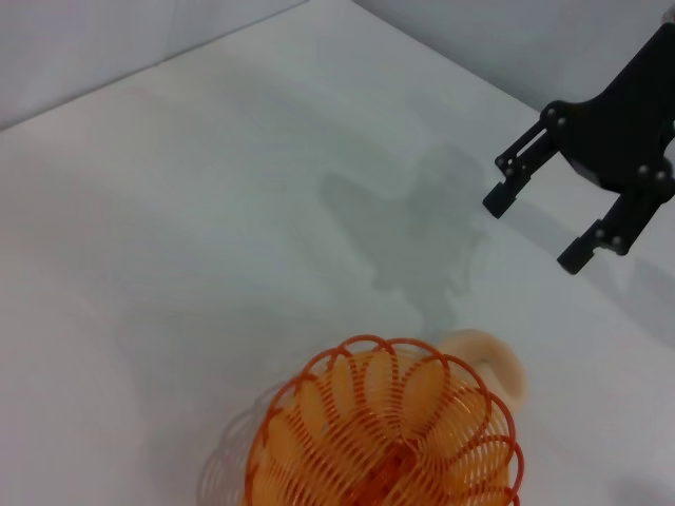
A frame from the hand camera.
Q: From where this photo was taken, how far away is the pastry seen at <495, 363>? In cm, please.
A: 46.7 centimetres.
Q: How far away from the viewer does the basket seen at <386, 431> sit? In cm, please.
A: 38.1 centimetres.
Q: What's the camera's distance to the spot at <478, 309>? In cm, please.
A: 51.7 centimetres.
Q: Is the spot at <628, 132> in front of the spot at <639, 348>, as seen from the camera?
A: Yes.
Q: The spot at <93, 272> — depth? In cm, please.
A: 40.3 centimetres.
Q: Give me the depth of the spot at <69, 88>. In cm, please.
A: 50.0 centimetres.
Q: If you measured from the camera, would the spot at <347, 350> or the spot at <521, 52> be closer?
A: The spot at <347, 350>.
